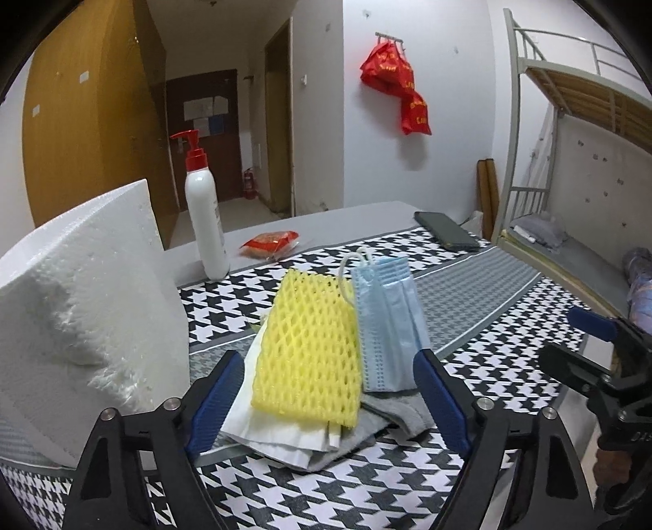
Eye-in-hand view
the yellow sponge width: 2.5 inches.
the pale blue pleated face mask camera range: 5.7 inches.
viewer distance to the yellow sponge: 5.6 inches.
real distance the yellow sponge @ [309, 372] to the pale blue pleated face mask @ [392, 330]: 2.2 inches.
